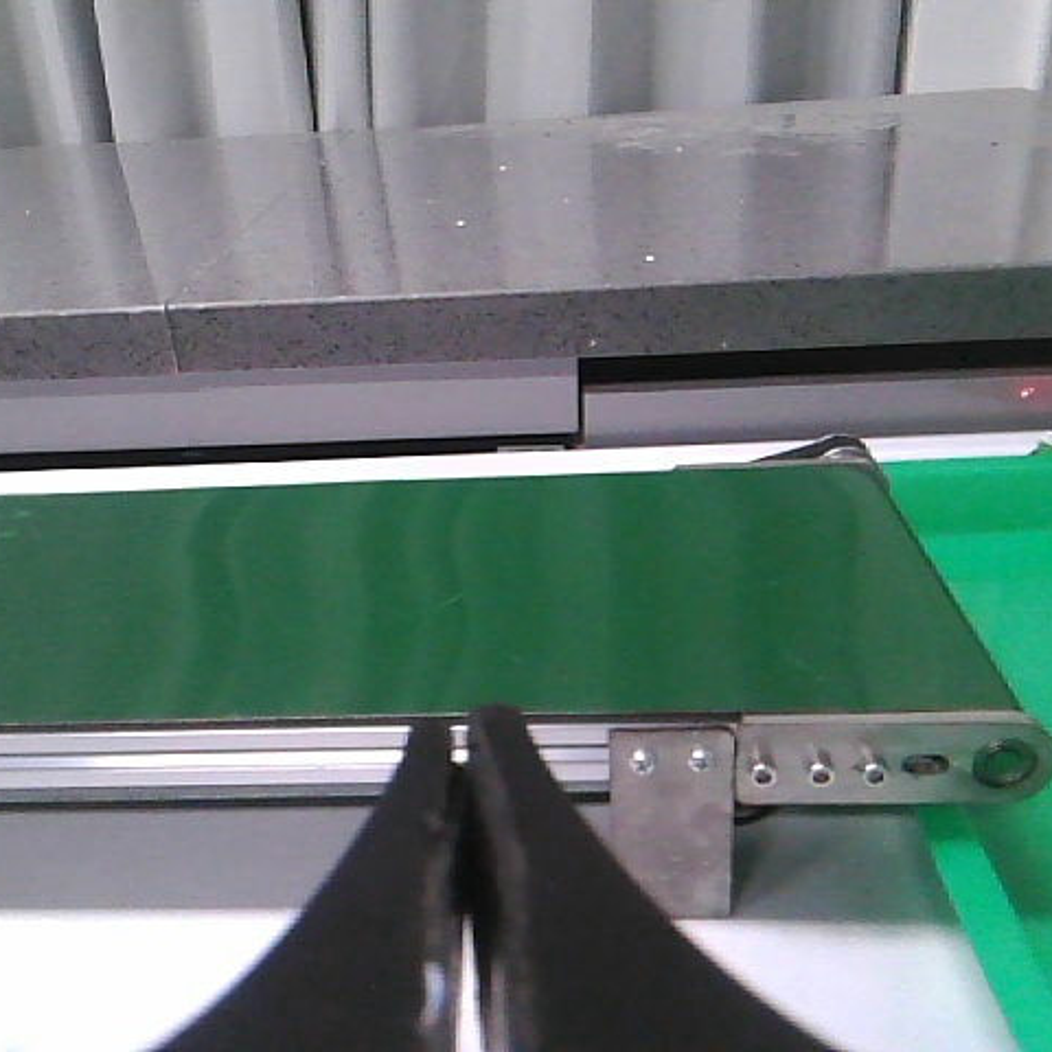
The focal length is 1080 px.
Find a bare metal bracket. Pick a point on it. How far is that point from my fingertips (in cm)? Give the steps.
Where the fingertips would meet: pixel (483, 796), depth ≈ 11.7 cm
Bare metal bracket: pixel (669, 772), depth ≈ 29.7 cm
Forward = object depth - fingertip depth = 29.7 - 11.7 = 18.0 cm
Right of the fingertips ≈ 5.6 cm
Down from the fingertips ≈ 4.3 cm
Straight-line distance = √(forward² + right² + down²) = √(18.0² + 5.6² + 4.3²) = 19.3 cm
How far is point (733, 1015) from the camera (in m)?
0.06
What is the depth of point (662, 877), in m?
0.31
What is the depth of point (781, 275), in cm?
56.0
